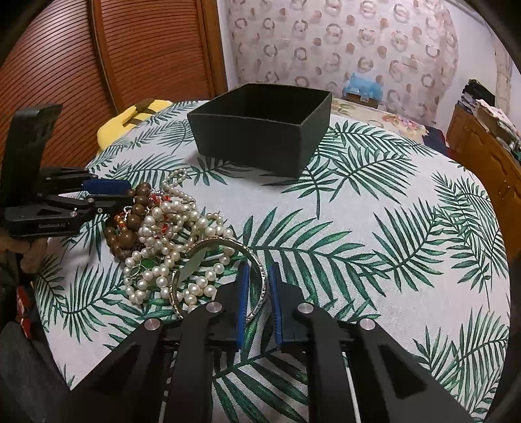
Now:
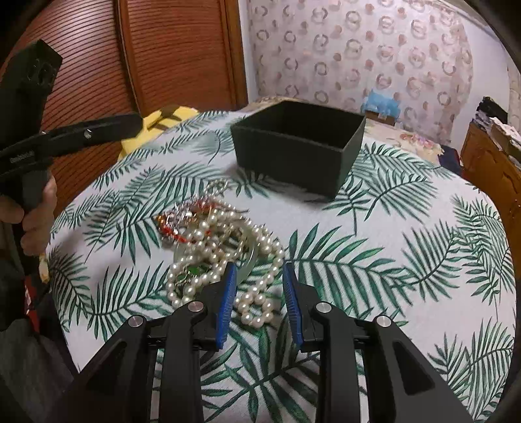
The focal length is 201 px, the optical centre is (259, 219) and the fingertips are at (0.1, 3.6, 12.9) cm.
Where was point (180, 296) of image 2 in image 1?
[135, 290]
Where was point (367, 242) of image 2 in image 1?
[332, 226]
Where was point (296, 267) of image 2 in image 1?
[250, 256]
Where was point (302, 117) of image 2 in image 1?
[266, 98]
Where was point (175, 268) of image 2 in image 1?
[129, 262]
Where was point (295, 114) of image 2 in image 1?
[257, 96]
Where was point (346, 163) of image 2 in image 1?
[307, 141]
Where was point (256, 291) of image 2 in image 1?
[204, 282]
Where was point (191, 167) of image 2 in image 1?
[155, 159]
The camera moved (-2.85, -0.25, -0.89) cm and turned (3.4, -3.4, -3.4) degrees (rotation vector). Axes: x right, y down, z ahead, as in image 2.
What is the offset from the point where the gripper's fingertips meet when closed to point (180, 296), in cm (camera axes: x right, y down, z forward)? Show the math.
Match in image 1: (135, 290)
Lens distortion: too large to triangulate
Depth ≈ 13.4 cm
Right of the camera ≈ -5.9 cm
Down from the camera ≈ 5.7 cm
Offset = (right, down, depth) - fingertips = (-5.9, 5.7, 13.4) - (0.1, 3.6, 12.9) = (-6.0, 2.1, 0.5) cm
Between the fingers? no
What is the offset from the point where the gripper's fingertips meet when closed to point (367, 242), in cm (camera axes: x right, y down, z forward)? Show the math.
Match in image 1: (332, 226)
Lens distortion: too large to triangulate
Depth ≈ 15.4 cm
Right of the camera ≈ 9.3 cm
Down from the camera ≈ 2.0 cm
Offset = (right, down, depth) - fingertips = (9.3, 2.0, 15.4) - (0.1, 3.6, 12.9) = (9.2, -1.6, 2.5) cm
Between the fingers? no
